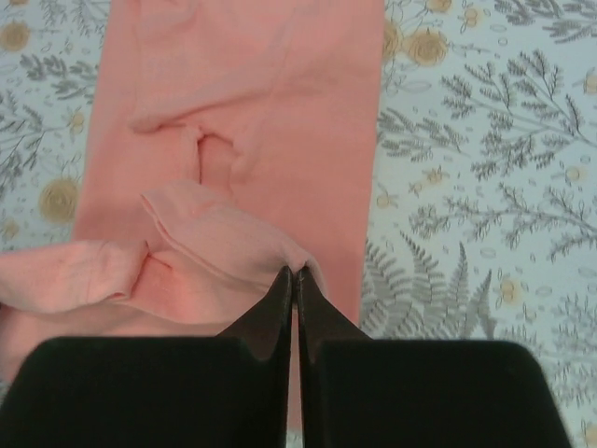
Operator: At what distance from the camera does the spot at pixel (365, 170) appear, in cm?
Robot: 27.3 cm
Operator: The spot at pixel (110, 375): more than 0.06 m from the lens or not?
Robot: No
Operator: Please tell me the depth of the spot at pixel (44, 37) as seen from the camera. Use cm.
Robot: 32.2 cm
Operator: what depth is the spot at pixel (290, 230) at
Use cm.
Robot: 26.8 cm
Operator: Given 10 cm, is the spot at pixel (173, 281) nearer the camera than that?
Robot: No
